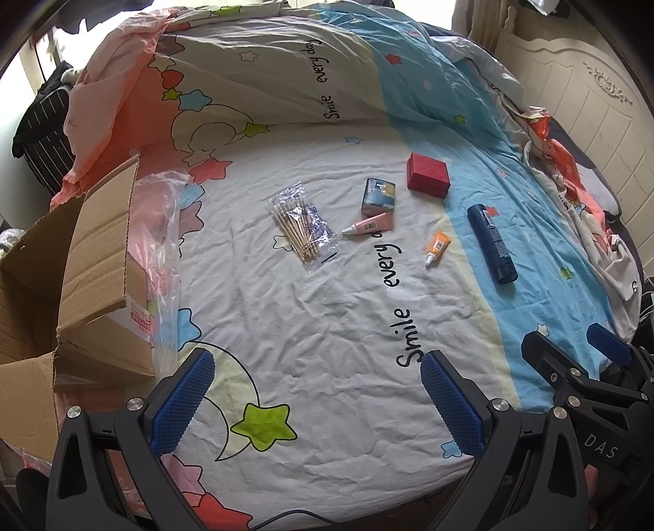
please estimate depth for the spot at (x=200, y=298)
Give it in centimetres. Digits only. 28.5
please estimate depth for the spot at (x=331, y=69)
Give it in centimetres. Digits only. 36.5
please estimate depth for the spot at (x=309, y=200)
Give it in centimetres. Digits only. 36.0
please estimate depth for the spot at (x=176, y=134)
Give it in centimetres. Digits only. 42.2
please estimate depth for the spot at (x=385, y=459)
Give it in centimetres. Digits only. 20.6
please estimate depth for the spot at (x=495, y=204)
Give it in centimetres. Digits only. 37.9
